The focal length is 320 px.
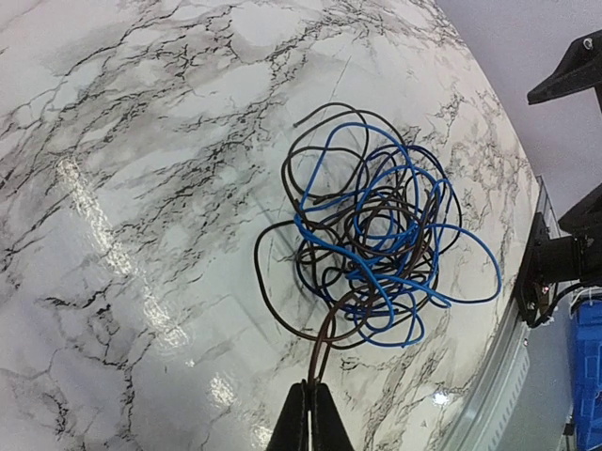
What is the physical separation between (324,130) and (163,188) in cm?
10.8

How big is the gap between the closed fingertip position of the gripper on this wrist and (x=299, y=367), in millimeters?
64

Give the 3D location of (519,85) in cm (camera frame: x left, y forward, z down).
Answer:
(-36.1, 41.6, -24.8)

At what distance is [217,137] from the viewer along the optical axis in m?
0.155

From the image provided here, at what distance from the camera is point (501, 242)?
0.309 meters

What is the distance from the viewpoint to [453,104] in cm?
31.2

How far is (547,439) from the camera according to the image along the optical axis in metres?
0.361

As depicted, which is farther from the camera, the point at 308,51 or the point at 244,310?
the point at 308,51

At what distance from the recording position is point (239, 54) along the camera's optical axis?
172 millimetres

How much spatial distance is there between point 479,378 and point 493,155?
0.264 metres

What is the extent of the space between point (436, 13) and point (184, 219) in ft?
1.568

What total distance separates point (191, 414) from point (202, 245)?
79 millimetres

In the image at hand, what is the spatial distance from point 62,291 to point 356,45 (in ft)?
0.880

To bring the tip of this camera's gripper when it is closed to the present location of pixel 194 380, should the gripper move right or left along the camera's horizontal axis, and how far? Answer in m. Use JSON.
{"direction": "left", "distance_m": 0.051}

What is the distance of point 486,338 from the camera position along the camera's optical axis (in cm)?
26.1

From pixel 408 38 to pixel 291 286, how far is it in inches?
11.82

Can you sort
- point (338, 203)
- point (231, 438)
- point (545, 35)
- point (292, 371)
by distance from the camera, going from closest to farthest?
point (231, 438) → point (292, 371) → point (338, 203) → point (545, 35)

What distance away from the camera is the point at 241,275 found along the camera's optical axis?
14.8 cm

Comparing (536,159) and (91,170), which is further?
(536,159)

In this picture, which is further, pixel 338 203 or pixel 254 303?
pixel 338 203

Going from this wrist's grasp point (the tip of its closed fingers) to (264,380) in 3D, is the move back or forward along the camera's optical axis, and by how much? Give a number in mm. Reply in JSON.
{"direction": "forward", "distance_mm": 50}

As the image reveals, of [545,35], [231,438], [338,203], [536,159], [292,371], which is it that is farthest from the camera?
[536,159]

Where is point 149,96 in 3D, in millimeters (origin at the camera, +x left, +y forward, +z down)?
(80, 138, -69)

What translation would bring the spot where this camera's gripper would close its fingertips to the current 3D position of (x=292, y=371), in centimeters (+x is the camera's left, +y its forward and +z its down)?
(0.9, 5.9, 1.9)

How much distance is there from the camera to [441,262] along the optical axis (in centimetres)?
23.6

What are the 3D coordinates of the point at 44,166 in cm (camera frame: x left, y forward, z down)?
(11.6, 10.6, -2.9)

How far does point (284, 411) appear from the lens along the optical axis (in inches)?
2.93
